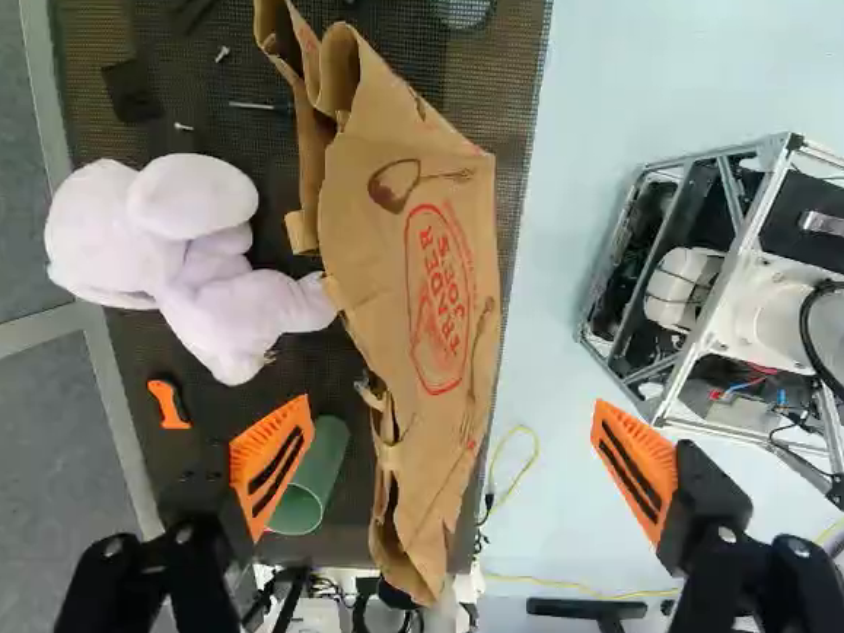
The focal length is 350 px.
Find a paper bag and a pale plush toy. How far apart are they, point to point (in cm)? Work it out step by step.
Paper bag: at (395, 187), depth: about 25.8 cm
Pale plush toy: at (155, 238), depth: about 33.6 cm
Gap in the image plane: about 24.9 cm
Depth gap = 33.6 - 25.8 = 7.8 cm
Straight-line distance = sqrt(gap in the image plane^2 + depth gap^2) = sqrt(24.9^2 + 7.8^2) = 26.1 cm
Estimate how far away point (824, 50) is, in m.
0.93
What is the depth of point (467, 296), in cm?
41.9
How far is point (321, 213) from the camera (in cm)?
18.6
